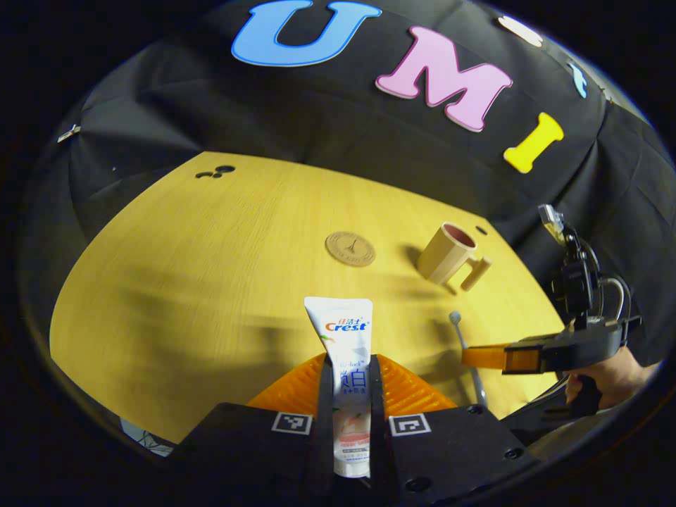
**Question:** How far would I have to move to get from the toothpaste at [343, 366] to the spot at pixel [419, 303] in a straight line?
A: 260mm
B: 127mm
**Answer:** A

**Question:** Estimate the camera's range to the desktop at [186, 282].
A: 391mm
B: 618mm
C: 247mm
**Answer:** C

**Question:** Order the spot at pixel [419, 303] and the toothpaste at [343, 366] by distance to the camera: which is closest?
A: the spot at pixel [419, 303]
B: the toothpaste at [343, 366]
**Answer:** B

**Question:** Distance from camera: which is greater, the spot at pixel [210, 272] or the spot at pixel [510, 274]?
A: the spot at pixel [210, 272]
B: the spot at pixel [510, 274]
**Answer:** B

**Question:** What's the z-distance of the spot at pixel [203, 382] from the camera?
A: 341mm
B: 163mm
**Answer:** B

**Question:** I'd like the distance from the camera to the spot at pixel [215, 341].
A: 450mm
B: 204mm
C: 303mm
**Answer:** B

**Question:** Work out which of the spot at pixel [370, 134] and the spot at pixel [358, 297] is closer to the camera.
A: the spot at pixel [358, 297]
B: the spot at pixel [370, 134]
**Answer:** A

